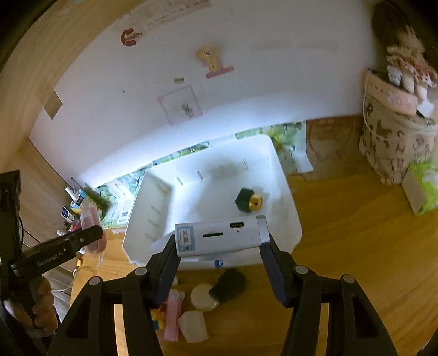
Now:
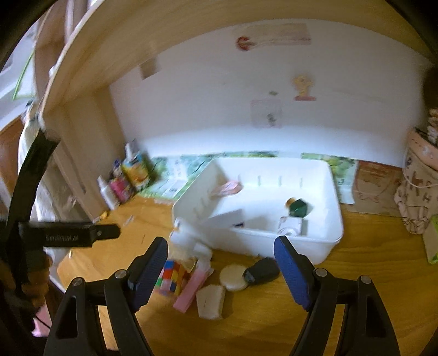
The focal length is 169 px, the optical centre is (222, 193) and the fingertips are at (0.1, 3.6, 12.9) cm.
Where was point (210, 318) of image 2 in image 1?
[198, 341]
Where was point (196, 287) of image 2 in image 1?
[175, 316]
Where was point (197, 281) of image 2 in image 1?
[174, 311]
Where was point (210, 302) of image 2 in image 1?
[193, 327]
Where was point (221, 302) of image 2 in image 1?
[202, 324]
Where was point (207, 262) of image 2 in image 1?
[175, 289]
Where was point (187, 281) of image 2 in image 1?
[166, 312]
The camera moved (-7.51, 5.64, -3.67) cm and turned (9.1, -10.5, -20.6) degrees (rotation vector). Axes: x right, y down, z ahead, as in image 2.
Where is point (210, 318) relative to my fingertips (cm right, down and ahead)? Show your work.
Same point in image 1: (198, 341)
Lens distortion: too large to triangulate
Depth by eye ≈ 20.0 cm
Right of the camera ≈ -1.7 cm
Down from the camera ≈ 18.5 cm
Offset = (right, down, depth) - fingertips = (-1.7, 18.5, 20.0) - (0.1, 3.6, 12.9) = (-1.8, 14.9, 7.1) cm
Between the fingers? no
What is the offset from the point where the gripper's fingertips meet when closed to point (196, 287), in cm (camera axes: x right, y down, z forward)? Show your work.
Same point in image 1: (175, 316)
Lens distortion: too large to triangulate
Depth by eye ≈ 24.8 cm
Right of the camera ≈ -4.3 cm
Down from the camera ≈ 15.6 cm
Offset = (right, down, depth) - fingertips = (-4.3, 15.6, 24.8) - (0.1, 3.6, 12.9) = (-4.4, 12.0, 11.9) cm
Between the fingers? no
